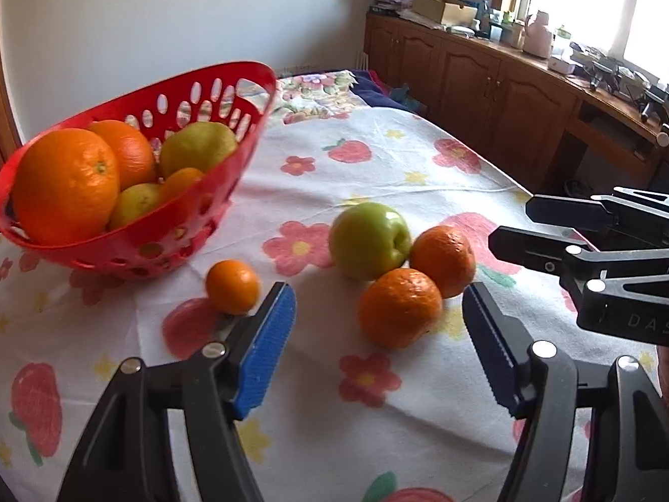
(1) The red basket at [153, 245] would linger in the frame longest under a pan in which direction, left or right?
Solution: left
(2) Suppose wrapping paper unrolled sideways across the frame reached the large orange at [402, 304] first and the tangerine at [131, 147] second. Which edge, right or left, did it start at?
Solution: right
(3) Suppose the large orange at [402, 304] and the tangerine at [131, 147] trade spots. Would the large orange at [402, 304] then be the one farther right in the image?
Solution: no
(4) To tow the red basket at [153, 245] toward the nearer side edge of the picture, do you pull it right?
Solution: no
